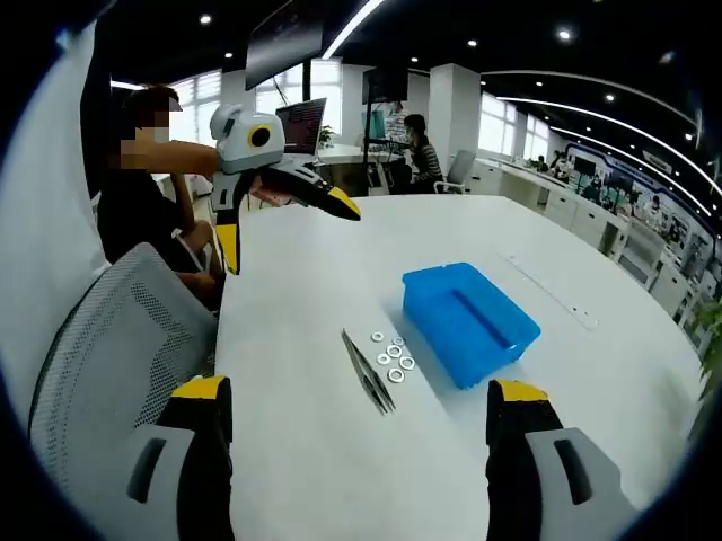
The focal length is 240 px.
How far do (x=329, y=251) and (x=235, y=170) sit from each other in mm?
287

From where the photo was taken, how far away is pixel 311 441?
179 mm

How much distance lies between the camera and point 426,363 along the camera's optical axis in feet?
0.86

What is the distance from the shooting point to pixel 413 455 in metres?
0.17

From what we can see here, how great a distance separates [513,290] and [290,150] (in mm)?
910

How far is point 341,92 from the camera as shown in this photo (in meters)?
3.40

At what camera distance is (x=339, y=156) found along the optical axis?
201.7cm

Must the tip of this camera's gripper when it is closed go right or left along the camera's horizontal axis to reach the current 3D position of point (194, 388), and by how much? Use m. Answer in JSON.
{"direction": "left", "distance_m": 0.077}

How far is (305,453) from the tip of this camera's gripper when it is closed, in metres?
0.12

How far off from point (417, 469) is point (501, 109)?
6.29 m

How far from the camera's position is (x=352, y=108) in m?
3.60

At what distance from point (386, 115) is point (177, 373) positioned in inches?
81.95

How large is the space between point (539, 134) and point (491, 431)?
24.453ft

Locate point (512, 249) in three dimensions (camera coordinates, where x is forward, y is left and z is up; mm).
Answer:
(522, -384, 64)

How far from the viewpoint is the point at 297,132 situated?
0.80m

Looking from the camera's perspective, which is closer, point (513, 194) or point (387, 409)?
point (387, 409)

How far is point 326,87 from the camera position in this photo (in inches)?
128.51

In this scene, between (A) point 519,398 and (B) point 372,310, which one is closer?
(A) point 519,398

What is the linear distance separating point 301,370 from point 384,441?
0.393 ft

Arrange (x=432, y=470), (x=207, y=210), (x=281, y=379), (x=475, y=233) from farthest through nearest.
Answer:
(x=207, y=210) > (x=475, y=233) > (x=281, y=379) > (x=432, y=470)

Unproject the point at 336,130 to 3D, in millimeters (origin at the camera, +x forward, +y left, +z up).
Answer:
(3779, 472, 2646)

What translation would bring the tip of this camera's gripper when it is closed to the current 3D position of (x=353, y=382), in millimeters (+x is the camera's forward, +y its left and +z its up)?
(113, 14, -55)

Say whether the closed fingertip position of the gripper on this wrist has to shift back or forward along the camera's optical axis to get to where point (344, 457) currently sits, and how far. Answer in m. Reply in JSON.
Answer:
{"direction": "forward", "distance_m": 0.043}

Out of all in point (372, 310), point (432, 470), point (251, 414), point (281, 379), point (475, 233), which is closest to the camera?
point (432, 470)

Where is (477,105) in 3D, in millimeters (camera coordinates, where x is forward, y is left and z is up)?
(3233, -2147, 3162)

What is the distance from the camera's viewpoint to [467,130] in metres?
3.48
